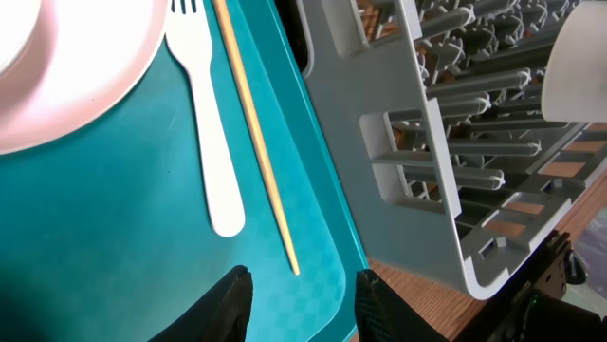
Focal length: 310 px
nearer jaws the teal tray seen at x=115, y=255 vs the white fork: The teal tray.
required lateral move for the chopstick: Left.
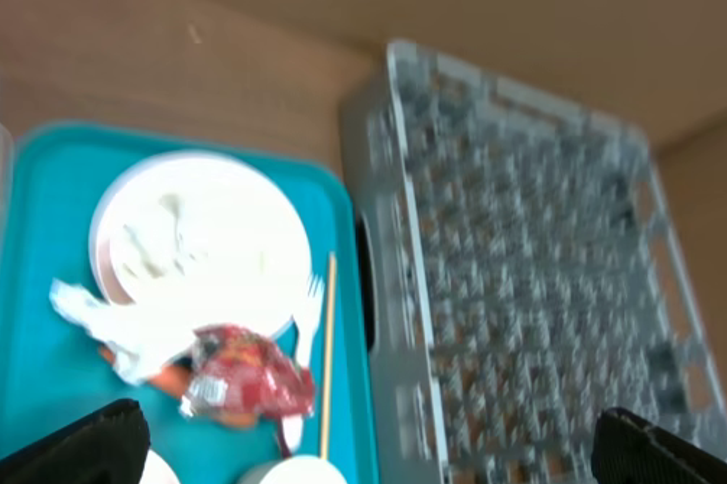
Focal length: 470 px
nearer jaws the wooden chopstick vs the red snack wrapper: The red snack wrapper.
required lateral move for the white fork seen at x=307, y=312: Left.
